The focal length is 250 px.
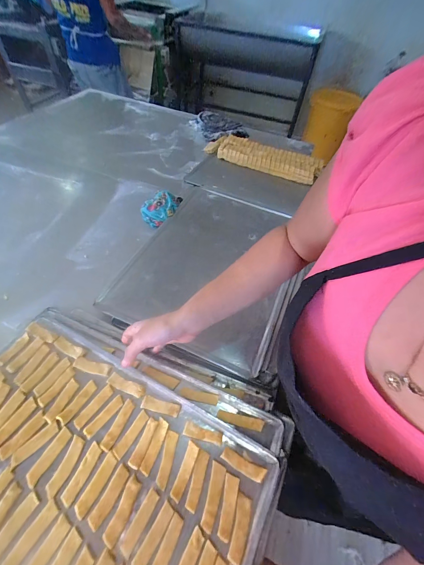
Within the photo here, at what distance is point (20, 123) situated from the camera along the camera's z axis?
35.06 inches

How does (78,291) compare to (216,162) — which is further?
(216,162)

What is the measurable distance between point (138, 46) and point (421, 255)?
2.455 metres

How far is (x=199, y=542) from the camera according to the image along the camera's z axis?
28.8cm

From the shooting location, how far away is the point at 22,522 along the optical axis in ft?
0.967

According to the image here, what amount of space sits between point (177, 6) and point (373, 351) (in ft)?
7.813

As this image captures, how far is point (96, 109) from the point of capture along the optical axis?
1027 mm

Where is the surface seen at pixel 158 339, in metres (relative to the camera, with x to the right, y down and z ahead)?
(-0.068, 0.072, 0.324)

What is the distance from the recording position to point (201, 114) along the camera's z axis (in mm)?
1055

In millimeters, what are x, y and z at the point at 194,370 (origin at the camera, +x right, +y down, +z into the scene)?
(-31, 152, 437)

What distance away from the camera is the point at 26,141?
0.838 meters

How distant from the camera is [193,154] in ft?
2.992

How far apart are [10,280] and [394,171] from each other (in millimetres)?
641

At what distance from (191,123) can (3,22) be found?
1.891 meters

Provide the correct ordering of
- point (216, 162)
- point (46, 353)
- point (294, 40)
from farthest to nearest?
point (294, 40) > point (216, 162) > point (46, 353)

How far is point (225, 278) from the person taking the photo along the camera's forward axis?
1.145ft

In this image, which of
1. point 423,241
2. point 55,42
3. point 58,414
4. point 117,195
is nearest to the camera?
point 423,241

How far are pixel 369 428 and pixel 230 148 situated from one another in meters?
0.923

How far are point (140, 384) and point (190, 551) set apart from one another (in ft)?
0.652

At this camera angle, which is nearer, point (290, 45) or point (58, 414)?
point (58, 414)

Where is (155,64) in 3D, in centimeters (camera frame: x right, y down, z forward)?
(-46.2, -178.8, 207.9)

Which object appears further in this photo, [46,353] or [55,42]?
[55,42]

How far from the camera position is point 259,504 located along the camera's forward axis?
0.311 metres
